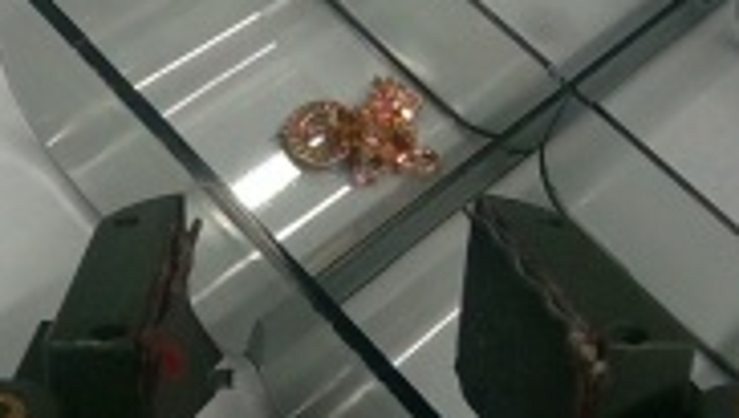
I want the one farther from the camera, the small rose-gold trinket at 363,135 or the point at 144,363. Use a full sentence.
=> Checking the small rose-gold trinket at 363,135 against the point at 144,363, the farther from the camera turns out to be the small rose-gold trinket at 363,135.
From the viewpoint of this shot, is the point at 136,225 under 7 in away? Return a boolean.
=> true
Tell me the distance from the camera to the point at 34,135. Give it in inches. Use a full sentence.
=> Looking through the camera, the point at 34,135 is about 5.7 in away.
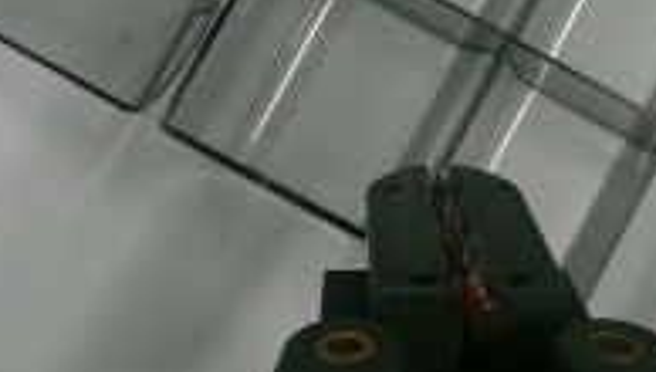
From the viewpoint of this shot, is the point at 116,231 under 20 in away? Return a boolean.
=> true
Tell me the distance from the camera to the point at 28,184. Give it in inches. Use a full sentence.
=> Looking through the camera, the point at 28,184 is about 8.3 in away.
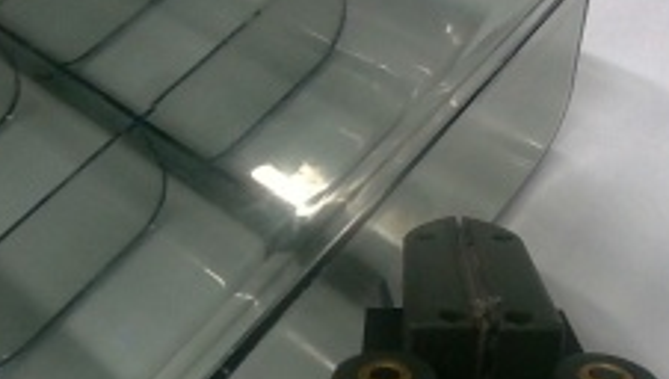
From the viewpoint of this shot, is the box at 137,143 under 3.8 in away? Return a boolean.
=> false
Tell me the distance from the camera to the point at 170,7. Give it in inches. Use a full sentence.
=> Looking through the camera, the point at 170,7 is about 7.5 in away.
